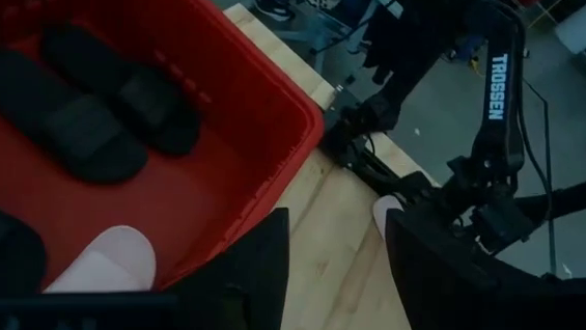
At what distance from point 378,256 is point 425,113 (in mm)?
2452

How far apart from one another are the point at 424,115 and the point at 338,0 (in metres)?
1.460

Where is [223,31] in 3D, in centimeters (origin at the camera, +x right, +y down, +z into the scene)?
(-9.7, -18.7, 47.6)

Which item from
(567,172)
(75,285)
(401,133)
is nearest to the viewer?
(75,285)

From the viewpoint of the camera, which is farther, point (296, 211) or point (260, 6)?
point (260, 6)

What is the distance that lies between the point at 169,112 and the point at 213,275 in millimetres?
526

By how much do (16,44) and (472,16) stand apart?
662mm

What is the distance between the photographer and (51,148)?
1.494ft

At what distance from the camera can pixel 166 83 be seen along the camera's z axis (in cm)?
55.6

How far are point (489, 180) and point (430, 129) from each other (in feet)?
8.098

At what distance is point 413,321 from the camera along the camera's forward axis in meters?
0.083

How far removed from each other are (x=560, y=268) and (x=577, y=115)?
328.5 centimetres

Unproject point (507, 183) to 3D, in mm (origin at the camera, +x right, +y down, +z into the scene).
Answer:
(343, 29, 517)

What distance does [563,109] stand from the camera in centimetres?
458.7

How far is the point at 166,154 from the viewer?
1.833 ft

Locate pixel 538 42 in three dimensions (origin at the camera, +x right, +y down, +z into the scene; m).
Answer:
(3.984, -1.993, 5.226)

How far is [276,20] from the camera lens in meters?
2.225

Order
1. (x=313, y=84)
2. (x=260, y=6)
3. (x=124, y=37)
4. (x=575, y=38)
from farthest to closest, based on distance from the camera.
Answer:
(x=575, y=38)
(x=260, y=6)
(x=313, y=84)
(x=124, y=37)

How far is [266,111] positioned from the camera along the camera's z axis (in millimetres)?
528

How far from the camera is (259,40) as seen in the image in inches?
32.19

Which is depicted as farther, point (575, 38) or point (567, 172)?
point (575, 38)

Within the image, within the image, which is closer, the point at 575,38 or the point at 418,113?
the point at 418,113

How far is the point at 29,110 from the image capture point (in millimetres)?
454
